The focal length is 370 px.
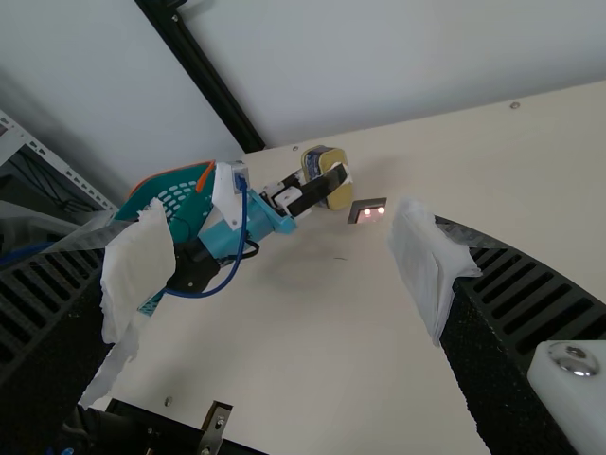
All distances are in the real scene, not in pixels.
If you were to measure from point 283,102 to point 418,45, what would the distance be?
312 mm

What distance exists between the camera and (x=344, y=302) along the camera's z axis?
0.53 m

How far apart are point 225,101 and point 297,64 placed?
0.20m

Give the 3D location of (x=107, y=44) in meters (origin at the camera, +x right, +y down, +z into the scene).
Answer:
(-0.465, -0.433, 0.871)

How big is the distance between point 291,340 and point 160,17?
0.67 meters

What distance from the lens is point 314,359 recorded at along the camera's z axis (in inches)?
19.52

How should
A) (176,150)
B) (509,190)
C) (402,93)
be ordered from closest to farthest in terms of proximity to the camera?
(509,190) → (402,93) → (176,150)

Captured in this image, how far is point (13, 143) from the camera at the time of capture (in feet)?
3.54

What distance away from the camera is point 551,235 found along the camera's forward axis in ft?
1.48

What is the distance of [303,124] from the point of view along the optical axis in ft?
2.84

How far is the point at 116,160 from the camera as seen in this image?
49.90 inches

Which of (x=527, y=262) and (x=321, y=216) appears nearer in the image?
(x=527, y=262)

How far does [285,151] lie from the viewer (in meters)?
0.86

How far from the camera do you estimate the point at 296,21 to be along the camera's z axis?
680 millimetres

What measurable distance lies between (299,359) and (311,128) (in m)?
0.55

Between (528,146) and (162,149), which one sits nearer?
(528,146)

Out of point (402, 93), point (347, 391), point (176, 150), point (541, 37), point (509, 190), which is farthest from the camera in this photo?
point (176, 150)

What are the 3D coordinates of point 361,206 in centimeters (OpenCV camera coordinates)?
(9.8, -3.5, 63.3)

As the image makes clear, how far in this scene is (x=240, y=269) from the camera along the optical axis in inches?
26.73

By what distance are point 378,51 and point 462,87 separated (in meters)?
0.17

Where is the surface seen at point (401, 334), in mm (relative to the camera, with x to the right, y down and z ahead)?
(121, 134, 463)

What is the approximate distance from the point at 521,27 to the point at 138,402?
2.782ft

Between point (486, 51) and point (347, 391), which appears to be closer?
point (347, 391)
